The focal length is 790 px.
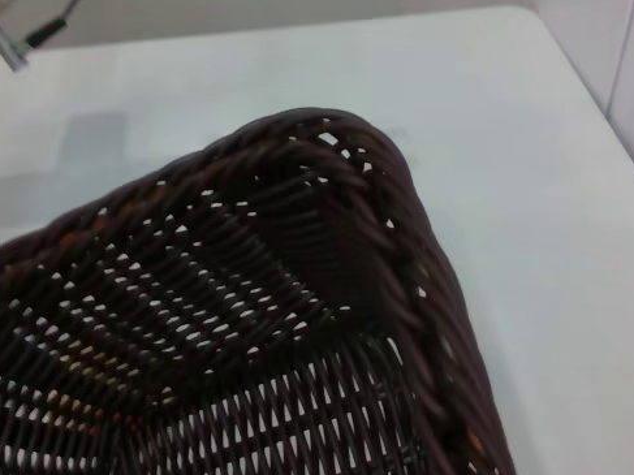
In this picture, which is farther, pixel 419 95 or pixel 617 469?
pixel 419 95

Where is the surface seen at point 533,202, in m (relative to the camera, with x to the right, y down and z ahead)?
(0.140, -0.023, 0.517)

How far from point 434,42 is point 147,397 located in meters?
0.415

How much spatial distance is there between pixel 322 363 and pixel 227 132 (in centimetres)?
25.3

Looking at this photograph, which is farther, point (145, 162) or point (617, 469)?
point (145, 162)

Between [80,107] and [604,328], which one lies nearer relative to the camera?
[604,328]

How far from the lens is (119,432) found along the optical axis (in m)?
0.389

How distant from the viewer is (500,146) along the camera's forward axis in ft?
1.848

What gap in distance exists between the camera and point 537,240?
491mm

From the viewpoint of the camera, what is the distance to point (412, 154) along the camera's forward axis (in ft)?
1.841

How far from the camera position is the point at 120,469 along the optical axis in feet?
1.244

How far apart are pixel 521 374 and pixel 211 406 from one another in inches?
6.39

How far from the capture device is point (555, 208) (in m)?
0.512

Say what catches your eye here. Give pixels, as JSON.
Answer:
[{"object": "basket", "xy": [264, 327]}]

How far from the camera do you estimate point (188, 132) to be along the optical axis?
1.945 feet

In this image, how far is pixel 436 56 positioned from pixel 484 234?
21.6 centimetres

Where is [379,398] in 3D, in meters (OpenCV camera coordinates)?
(0.030, 0.077, 0.374)

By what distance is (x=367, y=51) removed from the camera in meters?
0.667
